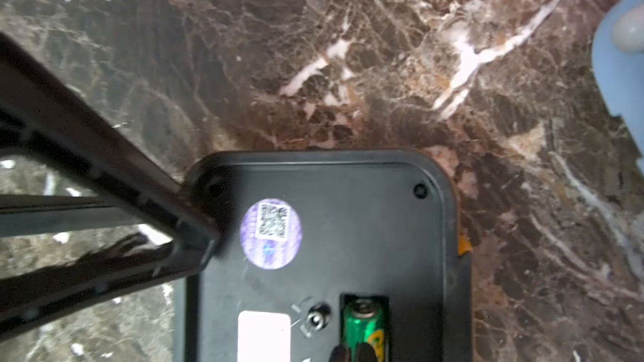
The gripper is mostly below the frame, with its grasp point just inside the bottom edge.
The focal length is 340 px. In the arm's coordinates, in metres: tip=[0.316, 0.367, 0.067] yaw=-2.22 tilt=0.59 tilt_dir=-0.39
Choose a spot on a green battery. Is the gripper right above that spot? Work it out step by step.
Green battery: pixel (364, 314)
Where the gripper would land: (358, 340)
Error right in the image: about 0.002 m
Error up in the image: about 0.007 m
Image right, in the arm's axes = (cos(yaw), sin(yaw)) = (cos(-2.22), sin(-2.22)) = (-0.605, -0.797)
Image up, in the arm's axes = (-sin(yaw), cos(yaw)) = (0.797, -0.605)
Move = error right * image right + error up * image up = 0.002 * (-0.605, -0.797) + 0.007 * (0.797, -0.605) = (0.004, -0.006) m
Goal = tip + move = (0.316, 0.367) + (0.004, -0.006) = (0.320, 0.361) m
Distance to move = sqrt(0.004^2 + (-0.006)^2) = 0.007 m
Lined up (within 0.02 m)? 0.007 < 0.02, so yes
